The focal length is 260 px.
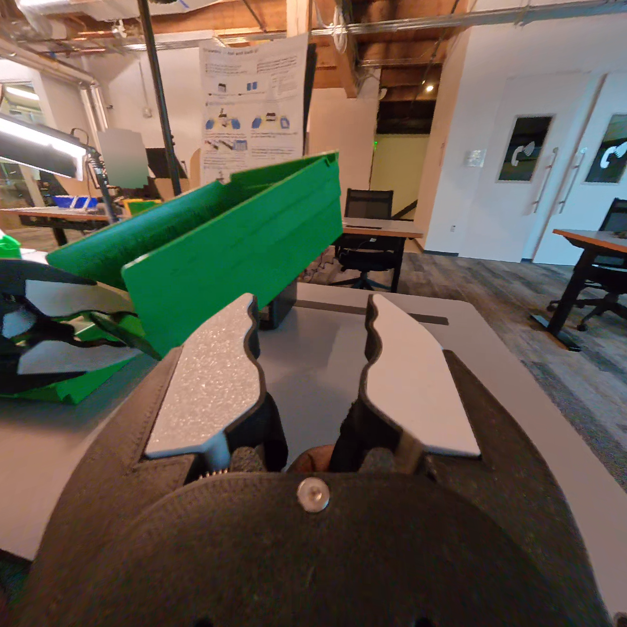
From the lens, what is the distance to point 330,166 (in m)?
0.29

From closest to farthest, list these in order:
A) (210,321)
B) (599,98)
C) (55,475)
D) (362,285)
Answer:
(210,321) < (55,475) < (362,285) < (599,98)

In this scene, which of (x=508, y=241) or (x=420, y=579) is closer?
(x=420, y=579)

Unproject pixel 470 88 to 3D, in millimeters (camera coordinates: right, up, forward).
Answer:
(2153, 3087, 3616)

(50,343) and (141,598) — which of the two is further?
(50,343)

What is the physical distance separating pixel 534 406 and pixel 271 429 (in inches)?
15.59

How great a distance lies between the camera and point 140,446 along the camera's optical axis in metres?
0.06

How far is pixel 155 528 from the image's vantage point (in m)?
0.04

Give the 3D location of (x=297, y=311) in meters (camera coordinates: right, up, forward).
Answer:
(-0.042, 0.005, 0.673)

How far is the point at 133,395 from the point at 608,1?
5480 mm

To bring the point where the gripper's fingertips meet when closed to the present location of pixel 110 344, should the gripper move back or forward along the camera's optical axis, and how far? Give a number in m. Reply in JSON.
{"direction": "forward", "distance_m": 0.088}

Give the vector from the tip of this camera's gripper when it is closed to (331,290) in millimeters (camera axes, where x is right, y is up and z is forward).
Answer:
(57, 63, 679)

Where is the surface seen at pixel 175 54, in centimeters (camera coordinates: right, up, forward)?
(-218.5, 408.9, 415.6)

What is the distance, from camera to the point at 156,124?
4694mm

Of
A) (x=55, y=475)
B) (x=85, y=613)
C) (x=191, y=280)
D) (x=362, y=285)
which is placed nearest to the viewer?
(x=85, y=613)

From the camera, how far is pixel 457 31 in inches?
152.96

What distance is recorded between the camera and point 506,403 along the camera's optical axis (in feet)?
1.32

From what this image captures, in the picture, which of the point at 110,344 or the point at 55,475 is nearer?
the point at 110,344

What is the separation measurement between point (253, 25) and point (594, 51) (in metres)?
4.45

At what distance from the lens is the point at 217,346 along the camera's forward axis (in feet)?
0.30

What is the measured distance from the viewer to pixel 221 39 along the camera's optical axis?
390.4 cm

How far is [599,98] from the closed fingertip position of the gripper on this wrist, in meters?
5.60

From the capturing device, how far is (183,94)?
436.0 cm

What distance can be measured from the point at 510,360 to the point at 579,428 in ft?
4.22

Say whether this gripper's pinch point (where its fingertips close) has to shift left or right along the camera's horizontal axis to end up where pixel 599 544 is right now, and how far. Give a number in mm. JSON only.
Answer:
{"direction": "right", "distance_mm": 265}

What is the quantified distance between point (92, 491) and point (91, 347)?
0.22 meters

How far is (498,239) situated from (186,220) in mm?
5126
